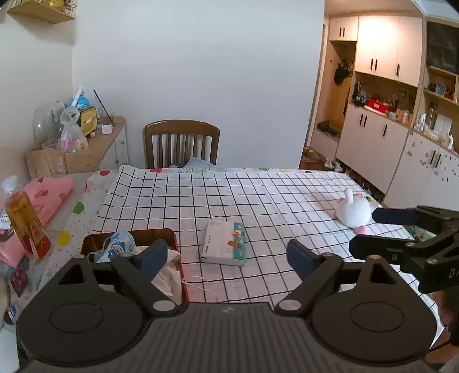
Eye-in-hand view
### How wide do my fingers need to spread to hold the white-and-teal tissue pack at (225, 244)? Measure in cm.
8.6 centimetres.

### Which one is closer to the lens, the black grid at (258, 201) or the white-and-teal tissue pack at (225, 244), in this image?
The white-and-teal tissue pack.

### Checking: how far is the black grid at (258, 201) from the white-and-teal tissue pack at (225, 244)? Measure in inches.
8.7 inches.

